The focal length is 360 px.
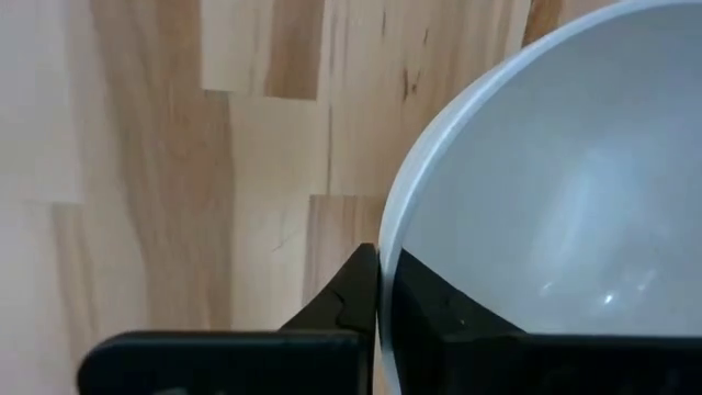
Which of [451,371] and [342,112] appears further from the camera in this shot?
[342,112]

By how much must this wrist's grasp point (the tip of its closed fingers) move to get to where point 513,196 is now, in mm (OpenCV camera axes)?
(45, -20, 13)

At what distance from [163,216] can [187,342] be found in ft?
0.41

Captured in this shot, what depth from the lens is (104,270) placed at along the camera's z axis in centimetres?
14.6

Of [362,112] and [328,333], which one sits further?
[362,112]

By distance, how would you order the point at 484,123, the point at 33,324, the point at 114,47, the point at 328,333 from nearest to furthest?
the point at 328,333
the point at 484,123
the point at 114,47
the point at 33,324

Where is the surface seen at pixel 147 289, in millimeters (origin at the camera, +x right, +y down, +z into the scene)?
(-89, 38, 152)

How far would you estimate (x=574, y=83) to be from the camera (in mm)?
102

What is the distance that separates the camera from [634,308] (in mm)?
133

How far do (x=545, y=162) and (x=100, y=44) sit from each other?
0.16 meters

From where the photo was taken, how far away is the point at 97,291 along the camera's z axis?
5.81 inches

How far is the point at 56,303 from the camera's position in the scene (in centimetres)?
14.5

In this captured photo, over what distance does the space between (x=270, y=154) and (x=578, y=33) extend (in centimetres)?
11.1

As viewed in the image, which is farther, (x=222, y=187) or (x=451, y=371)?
(x=222, y=187)

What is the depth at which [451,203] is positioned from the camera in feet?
0.37

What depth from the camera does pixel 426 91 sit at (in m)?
0.15

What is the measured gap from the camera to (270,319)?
0.17 metres

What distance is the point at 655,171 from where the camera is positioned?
0.12 meters

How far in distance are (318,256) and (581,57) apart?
4.84 inches

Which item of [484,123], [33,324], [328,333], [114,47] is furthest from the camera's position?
[33,324]

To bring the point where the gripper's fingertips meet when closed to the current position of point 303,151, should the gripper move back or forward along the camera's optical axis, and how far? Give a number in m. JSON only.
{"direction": "forward", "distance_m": 0.040}

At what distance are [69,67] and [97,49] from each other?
0.037 feet

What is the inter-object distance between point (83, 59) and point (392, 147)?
0.12m

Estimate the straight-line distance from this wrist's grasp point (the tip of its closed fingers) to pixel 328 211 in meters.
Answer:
0.06

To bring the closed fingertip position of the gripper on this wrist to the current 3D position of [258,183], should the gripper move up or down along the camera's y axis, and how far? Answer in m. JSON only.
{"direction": "up", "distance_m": 0.026}

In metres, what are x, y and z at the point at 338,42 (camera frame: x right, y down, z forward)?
(-0.006, -0.063, 0.140)

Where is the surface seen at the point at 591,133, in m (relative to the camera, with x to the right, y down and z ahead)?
(0.079, -0.022, 0.117)
